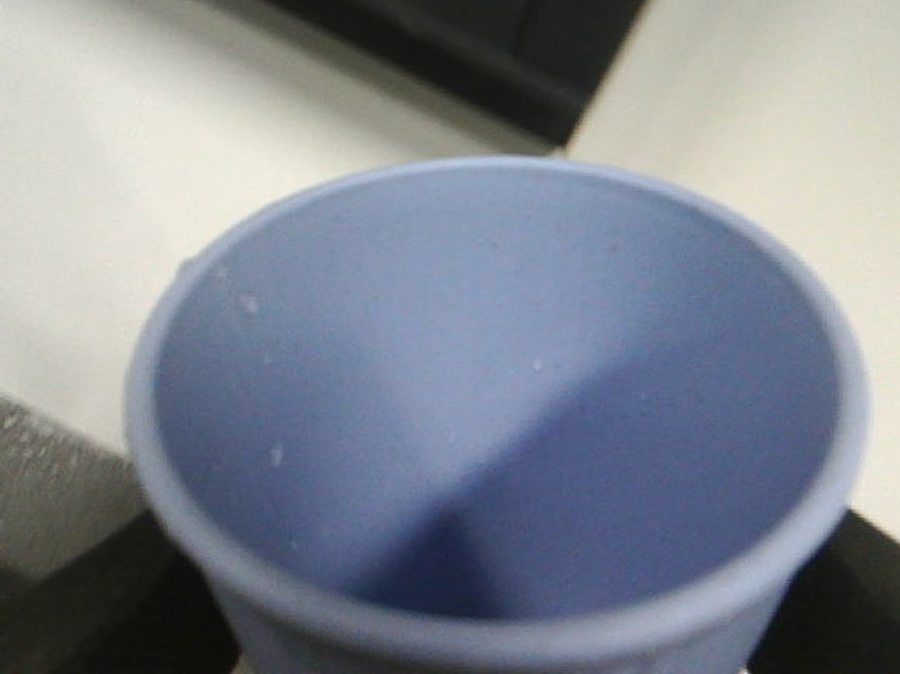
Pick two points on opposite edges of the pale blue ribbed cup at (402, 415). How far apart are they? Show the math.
Physical size ≈ 8.0 cm
Endpoints: (127, 415), (865, 415)
Size in the image = 865 − 127 = 738 px
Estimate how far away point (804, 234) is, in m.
0.363
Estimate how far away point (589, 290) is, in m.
0.137
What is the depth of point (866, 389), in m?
0.391
